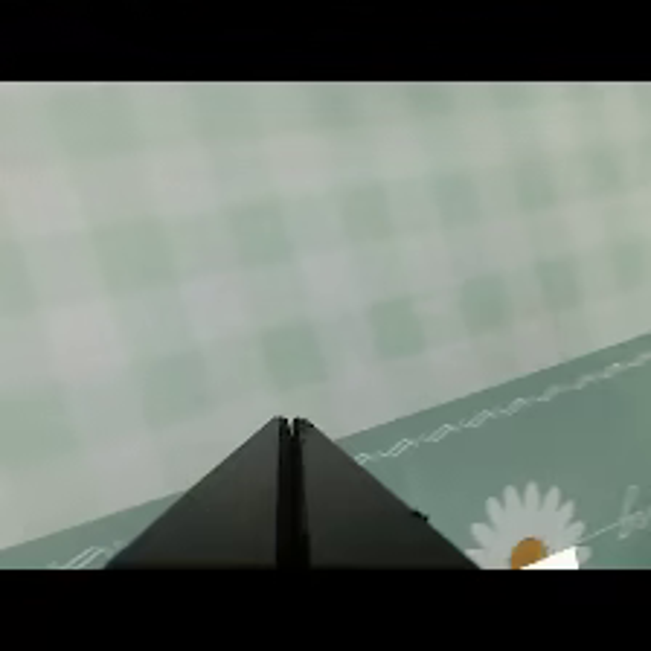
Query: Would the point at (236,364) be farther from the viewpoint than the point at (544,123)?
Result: No
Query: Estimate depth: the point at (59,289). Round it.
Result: Close to 37cm.
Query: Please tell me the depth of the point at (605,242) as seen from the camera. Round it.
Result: 56cm, roughly.
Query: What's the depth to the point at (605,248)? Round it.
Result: 56cm or so.
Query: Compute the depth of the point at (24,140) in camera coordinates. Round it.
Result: 37cm, roughly.
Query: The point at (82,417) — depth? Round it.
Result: The depth is 37cm.
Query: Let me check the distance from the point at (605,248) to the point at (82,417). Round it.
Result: The distance is about 42cm.
